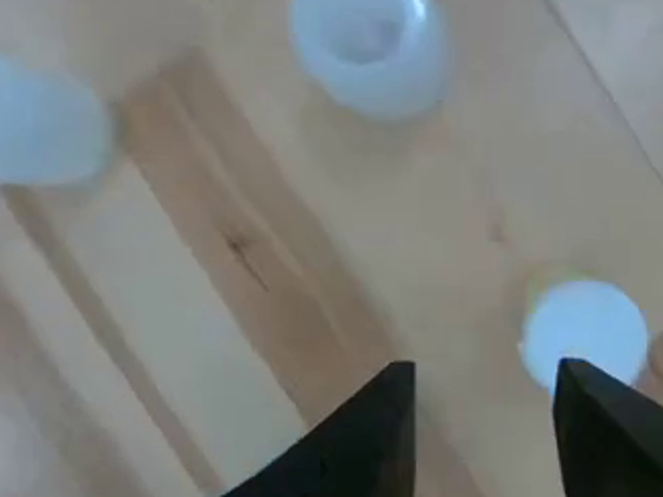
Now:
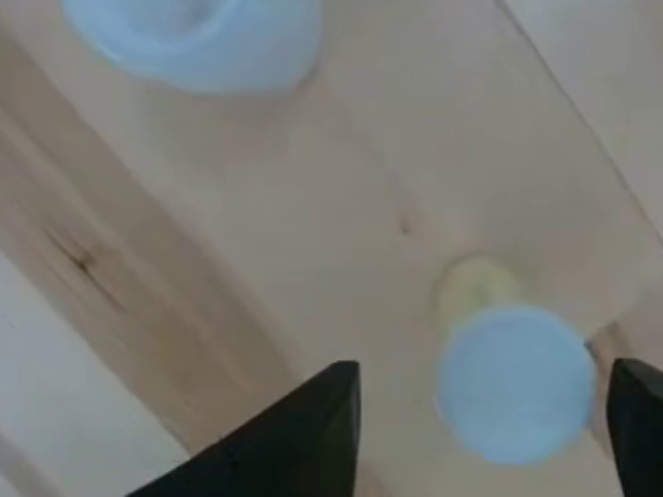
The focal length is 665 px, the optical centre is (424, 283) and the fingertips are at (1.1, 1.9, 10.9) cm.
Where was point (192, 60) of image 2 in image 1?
[366, 82]
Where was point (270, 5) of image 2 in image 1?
[425, 48]
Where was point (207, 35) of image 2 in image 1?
[383, 65]
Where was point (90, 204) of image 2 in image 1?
[250, 199]
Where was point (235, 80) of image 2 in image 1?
[388, 103]
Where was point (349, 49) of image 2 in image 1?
[466, 92]
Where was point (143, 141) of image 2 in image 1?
[298, 152]
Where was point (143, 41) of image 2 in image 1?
[338, 63]
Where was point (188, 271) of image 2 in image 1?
[319, 259]
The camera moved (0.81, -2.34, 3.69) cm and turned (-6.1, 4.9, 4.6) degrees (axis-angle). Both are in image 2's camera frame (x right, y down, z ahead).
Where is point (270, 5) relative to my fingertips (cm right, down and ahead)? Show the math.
Same point in image 1: (425, 48)
Lens distortion: small
With the camera's turn undone = (425, 48) rotated by (6.1, -4.9, -4.6) degrees = (344, -33)
Disparity in x = 344 - 270 = 74 px
Pixels from centre = 344 - 424 = -80 px
Depth = (focal length · move right - pixels from centre · move ahead) / disparity = (665 · 0.81 - (-80) · 3.69) / 74 = (538.65 - (-295.2)) / 74 = 833.85 / 74 = 11.3 cm
Right of the camera = (x - centre x) · depth / focal length = (270 - 424) · 11.3 / 665 = -2.6 cm
Down from the camera = (y - centre y) · depth / focal length = (5 - 283) · 11.3 / 665 = -4.7 cm
From the fingertips = (right, down, depth) - fingertips = (-2.6, -4.7, 11.3) - (1.1, 1.9, 10.9) = (-3.7, -6.6, 0.4) cm
Between the fingers? no
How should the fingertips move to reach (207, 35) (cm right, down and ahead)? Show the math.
Same point in image 1: (383, 65)
Lens distortion: small
With the camera's turn undone = (383, 65) rotated by (6.1, -4.9, -4.6) degrees = (301, -13)
Disparity in x = 301 - 207 = 94 px
Pixels from centre = 301 - 424 = -123 px
Depth = (focal length · move right - pixels from centre · move ahead) / disparity = (665 · 0.81 - (-123) · 3.69) / 94 = (538.65 - (-453.87)) / 94 = 992.52 / 94 = 10.6 cm
Right of the camera = (x - centre x) · depth / focal length = (207 - 424) · 10.6 / 665 = -3.5 cm
Down from the camera = (y - centre y) · depth / focal length = (35 - 283) · 10.6 / 665 = -4.0 cm
From the fingertips = (right, down, depth) - fingertips = (-3.5, -4.0, 10.6) - (1.1, 1.9, 10.9) = (-4.6, -5.9, -0.3) cm
Between the fingers? no
